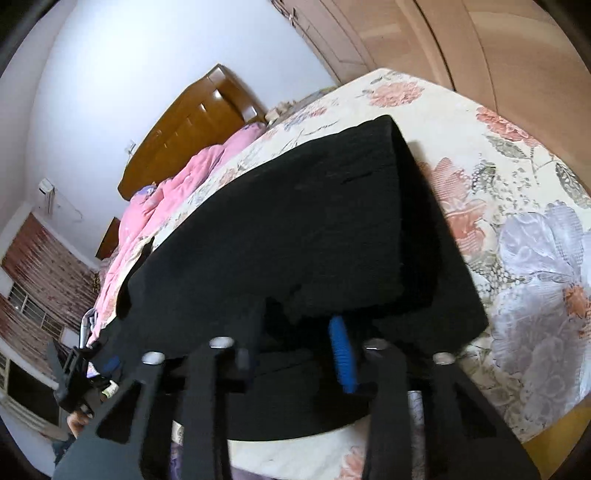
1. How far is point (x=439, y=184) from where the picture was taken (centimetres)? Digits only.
14
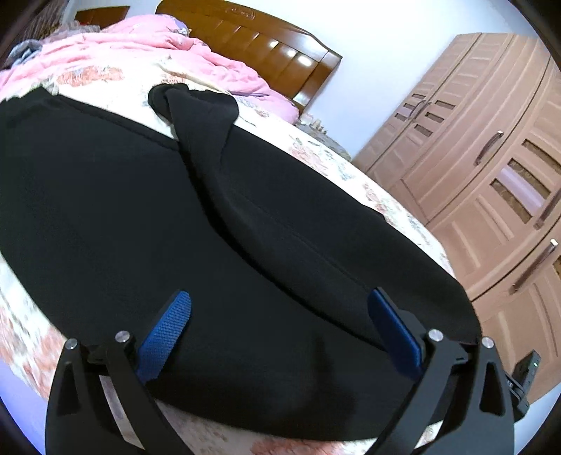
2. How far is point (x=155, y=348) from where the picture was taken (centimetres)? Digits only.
7
